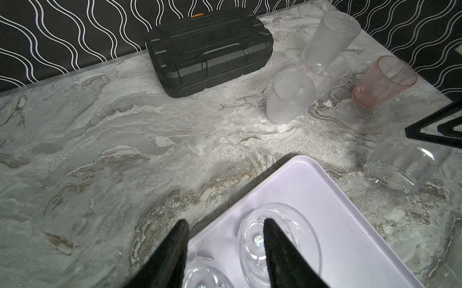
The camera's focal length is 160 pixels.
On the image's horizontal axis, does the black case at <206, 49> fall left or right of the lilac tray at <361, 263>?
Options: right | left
left

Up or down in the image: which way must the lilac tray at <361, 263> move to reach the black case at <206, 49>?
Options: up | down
up

